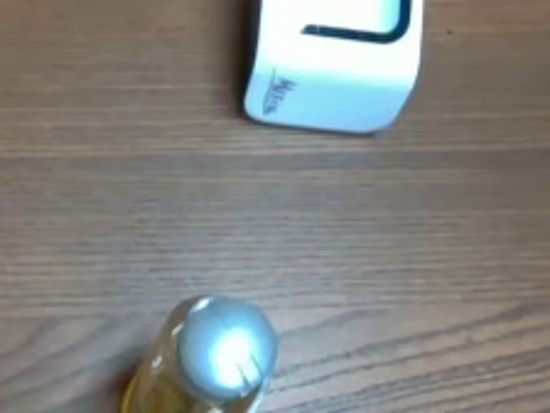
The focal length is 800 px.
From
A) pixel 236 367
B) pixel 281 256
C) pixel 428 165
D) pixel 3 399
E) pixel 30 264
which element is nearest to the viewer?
pixel 236 367

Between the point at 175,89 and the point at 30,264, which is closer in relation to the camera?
the point at 30,264

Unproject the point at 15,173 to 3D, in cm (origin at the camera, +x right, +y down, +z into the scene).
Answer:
(-14.1, -1.8, 42.4)

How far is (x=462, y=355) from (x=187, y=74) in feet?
0.726

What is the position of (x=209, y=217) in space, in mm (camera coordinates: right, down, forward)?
(-37, 6, 441)

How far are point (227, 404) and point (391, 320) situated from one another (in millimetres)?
205

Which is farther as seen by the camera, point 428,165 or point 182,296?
point 428,165

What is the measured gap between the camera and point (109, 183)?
0.435 m

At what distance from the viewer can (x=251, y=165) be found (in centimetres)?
45.8

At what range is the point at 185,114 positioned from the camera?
0.460 metres

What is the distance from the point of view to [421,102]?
0.499 metres

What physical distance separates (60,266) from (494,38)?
315mm

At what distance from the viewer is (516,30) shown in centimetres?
53.6

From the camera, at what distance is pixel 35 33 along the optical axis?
1.497 ft

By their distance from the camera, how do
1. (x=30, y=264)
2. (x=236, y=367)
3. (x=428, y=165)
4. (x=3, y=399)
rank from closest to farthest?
(x=236, y=367) → (x=3, y=399) → (x=30, y=264) → (x=428, y=165)

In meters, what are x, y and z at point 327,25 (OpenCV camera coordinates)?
(0.027, -0.096, 0.422)

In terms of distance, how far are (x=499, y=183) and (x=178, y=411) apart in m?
0.288

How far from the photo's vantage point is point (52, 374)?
1.292 ft

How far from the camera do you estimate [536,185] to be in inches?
19.55

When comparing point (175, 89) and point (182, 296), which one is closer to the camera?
point (182, 296)

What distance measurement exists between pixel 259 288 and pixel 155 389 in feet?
0.499

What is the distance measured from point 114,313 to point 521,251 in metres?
0.237

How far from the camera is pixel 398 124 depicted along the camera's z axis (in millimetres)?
490
